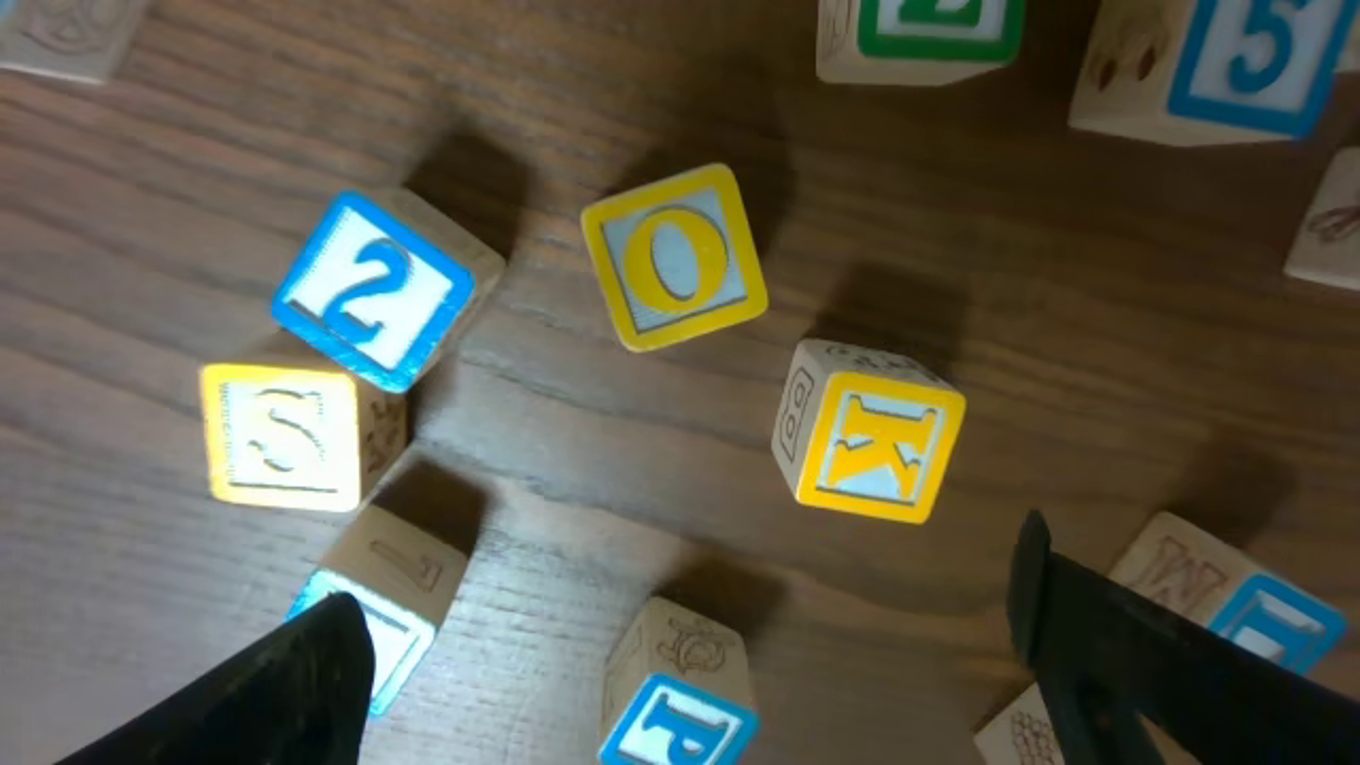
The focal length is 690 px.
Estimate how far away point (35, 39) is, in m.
0.125
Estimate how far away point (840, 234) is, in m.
0.164
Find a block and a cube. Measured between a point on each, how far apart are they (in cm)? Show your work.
Block: at (668, 232), depth ~ 13.1 cm
Cube: at (872, 411), depth ~ 14.4 cm
Difference in the image plane ~ 5.5 cm
Depth difference = 14.4 - 13.1 = 1.3 cm
Total distance = sqrt(difference in the image plane**2 + depth difference**2) = sqrt(5.5**2 + 1.3**2) = 5.7 cm
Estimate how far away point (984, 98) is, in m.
0.157
